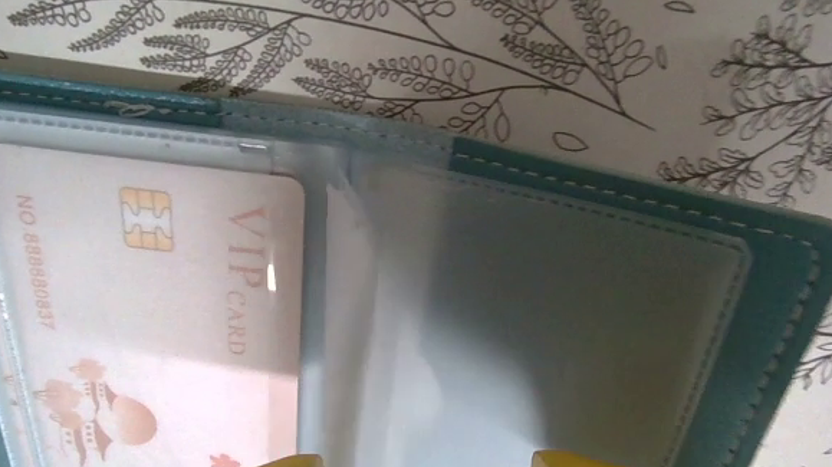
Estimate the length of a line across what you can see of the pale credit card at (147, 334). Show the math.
Real span ~ 5.9 cm
Opposite edges: (10, 331), (298, 339)
Span in pixels = sqrt((298 - 10)**2 + (339 - 331)**2) = 288 px
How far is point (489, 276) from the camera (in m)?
0.103
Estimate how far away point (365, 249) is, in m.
0.105
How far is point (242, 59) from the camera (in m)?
0.096
